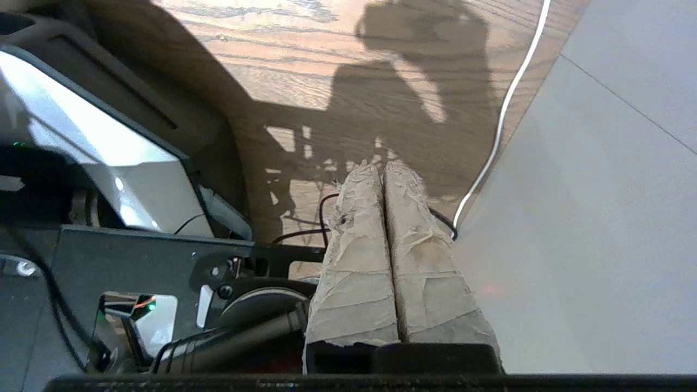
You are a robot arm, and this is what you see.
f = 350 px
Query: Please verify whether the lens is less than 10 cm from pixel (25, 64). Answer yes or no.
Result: No
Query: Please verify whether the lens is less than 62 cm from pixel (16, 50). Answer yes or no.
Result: Yes
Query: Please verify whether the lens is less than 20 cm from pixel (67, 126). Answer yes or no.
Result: No
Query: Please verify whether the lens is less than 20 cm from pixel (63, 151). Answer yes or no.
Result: No
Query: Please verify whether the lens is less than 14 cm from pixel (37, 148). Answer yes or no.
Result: No
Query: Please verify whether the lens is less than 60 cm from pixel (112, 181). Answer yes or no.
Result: Yes
